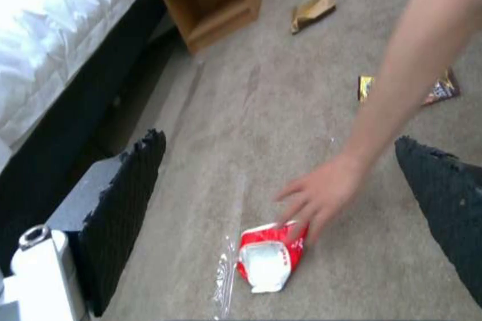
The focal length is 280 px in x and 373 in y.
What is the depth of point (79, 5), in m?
0.96
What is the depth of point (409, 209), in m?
0.50
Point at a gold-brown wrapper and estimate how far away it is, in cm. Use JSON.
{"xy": [446, 89], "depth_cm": 58.9}
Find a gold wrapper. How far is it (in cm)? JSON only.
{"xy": [318, 5], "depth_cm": 102.4}
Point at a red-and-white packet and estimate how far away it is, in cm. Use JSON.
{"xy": [267, 261], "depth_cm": 53.1}
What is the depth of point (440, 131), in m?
0.55
